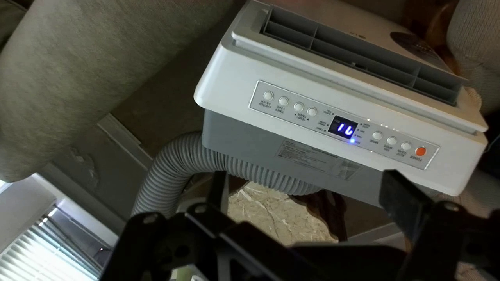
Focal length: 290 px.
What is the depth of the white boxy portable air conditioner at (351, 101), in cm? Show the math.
Physical span ≈ 45.5 cm
Edge pixels: (214, 53), (484, 149)
Apparent span = √((484 - 214)² + (149 - 53)²) = 287 px
Depth = focal length · physical span / apparent span = 290 · 45.5 / 287 = 46.0 cm
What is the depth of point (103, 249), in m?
1.274
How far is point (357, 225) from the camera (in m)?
1.646
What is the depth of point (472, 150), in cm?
46.1
